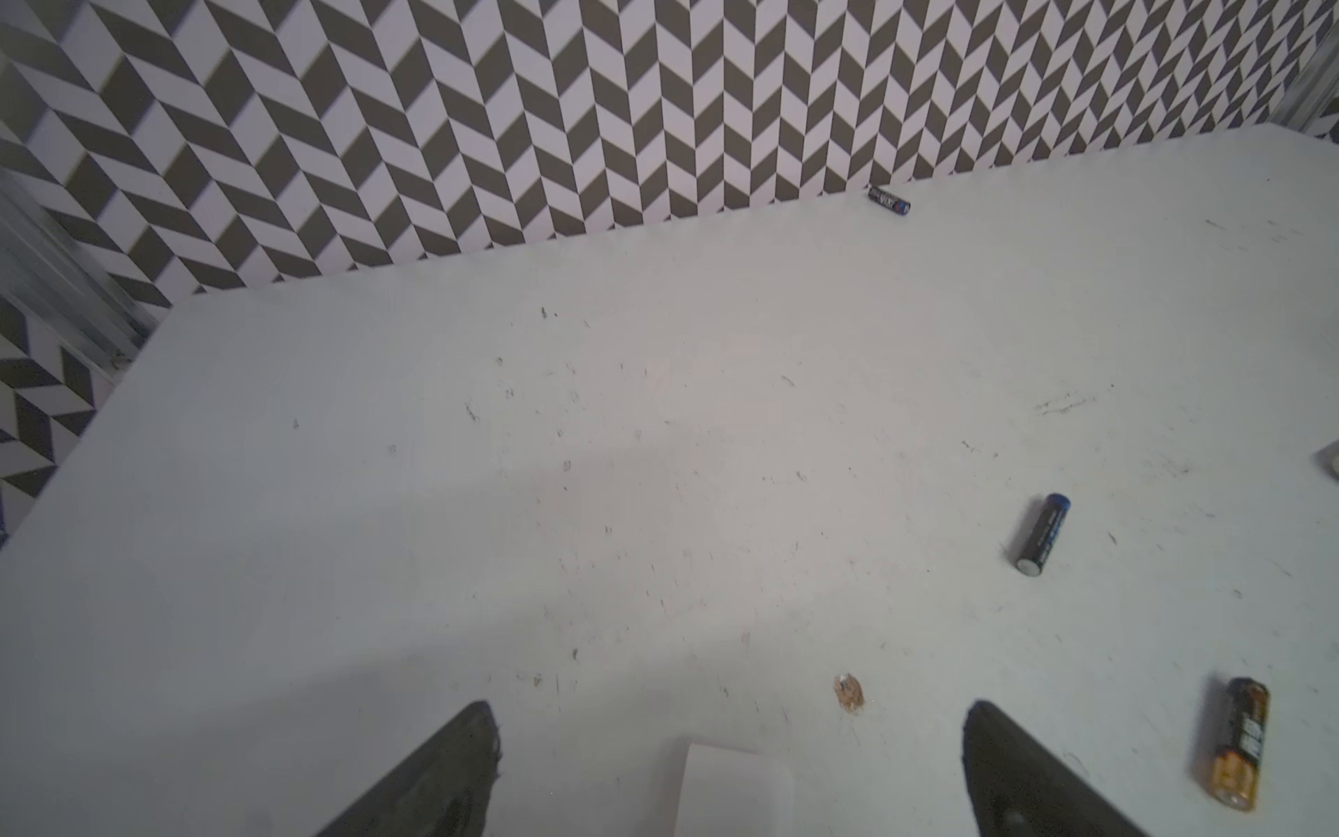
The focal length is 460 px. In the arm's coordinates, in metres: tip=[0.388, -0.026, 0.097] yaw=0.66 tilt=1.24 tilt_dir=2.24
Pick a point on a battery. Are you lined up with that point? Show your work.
Battery: pixel (1039, 542)
Where the gripper would land if lowered vertically: (726, 813)
Error right in the image ≈ 0.139 m
Error up in the image ≈ 0.090 m
Image right, in the arm's axes = (cos(yaw), sin(yaw)) = (cos(0.66), sin(0.66)) = (0.790, 0.613)
Image up, in the arm's axes = (-sin(yaw), cos(yaw)) = (-0.613, 0.790)
Move = error right × image right + error up × image up = 0.139 × (0.790, 0.613) + 0.090 × (-0.613, 0.790) = (0.055, 0.156) m
Goal = tip + move = (0.388, -0.026) + (0.055, 0.156) = (0.443, 0.130) m
Distance to move = √(0.055² + 0.156²) = 0.165 m
Lined up (within 0.02 m)? 0.165 ≥ 0.02, so no
